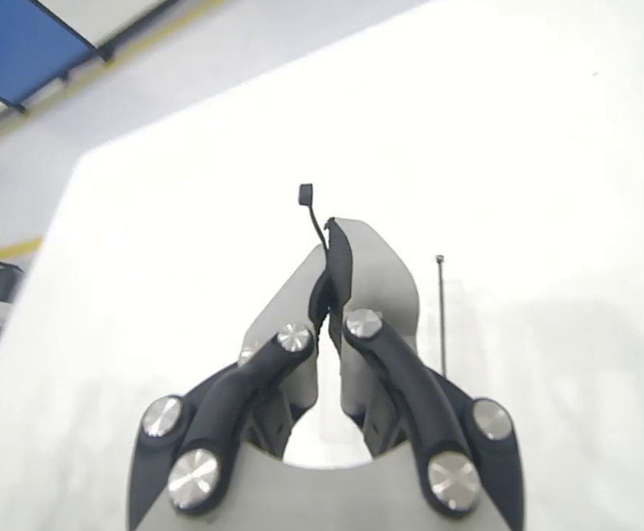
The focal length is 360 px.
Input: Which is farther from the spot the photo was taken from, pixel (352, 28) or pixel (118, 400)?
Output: Pixel (352, 28).
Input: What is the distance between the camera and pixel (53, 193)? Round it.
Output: About 208 centimeters.
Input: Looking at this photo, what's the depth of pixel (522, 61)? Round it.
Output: About 26 centimeters.
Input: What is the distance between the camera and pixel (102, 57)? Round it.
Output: About 240 centimeters.
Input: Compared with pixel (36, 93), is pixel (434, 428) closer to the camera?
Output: Yes.
